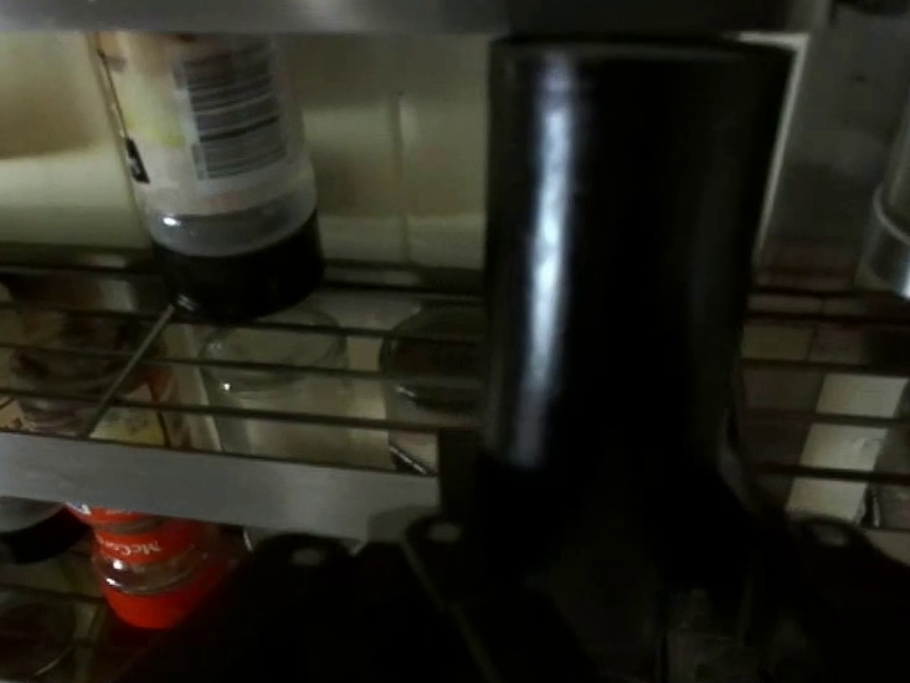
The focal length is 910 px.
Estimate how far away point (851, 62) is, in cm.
21.0
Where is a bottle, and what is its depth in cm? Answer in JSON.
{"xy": [215, 140], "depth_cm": 20.3}
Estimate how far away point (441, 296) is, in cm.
27.4
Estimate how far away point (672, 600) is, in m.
0.153
